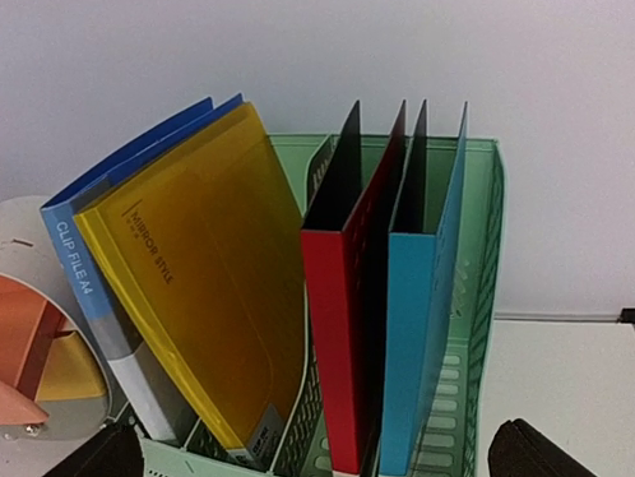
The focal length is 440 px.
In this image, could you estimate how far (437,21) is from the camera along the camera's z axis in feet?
1.385

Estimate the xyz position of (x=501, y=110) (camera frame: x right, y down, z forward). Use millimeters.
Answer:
(210, -145, 455)

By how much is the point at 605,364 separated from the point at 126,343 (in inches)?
21.17

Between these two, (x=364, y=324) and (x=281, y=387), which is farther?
(x=281, y=387)

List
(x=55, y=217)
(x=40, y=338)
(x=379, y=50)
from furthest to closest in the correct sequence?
1. (x=379, y=50)
2. (x=40, y=338)
3. (x=55, y=217)

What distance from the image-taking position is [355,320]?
0.221 metres

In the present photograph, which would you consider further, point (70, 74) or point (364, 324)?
point (70, 74)

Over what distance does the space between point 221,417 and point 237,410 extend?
0.75 inches

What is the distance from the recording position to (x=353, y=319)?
0.219 meters

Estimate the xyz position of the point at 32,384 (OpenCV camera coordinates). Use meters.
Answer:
(-0.221, 0.115, 0.279)

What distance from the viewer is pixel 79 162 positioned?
2.087 feet

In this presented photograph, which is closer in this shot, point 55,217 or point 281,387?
point 55,217

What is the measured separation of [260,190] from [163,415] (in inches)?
8.71

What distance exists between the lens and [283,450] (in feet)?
1.124

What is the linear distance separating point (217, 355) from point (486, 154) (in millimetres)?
292

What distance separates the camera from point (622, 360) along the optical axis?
0.458 m

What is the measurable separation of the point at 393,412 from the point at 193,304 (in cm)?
15.4

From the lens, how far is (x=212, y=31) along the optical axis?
0.483m

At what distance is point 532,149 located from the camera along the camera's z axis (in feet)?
1.540

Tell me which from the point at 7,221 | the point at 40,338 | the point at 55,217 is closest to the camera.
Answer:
the point at 55,217

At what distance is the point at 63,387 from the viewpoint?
0.368m

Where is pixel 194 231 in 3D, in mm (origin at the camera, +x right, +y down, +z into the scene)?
(-90, -5, 311)

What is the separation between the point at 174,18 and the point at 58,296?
0.361 metres
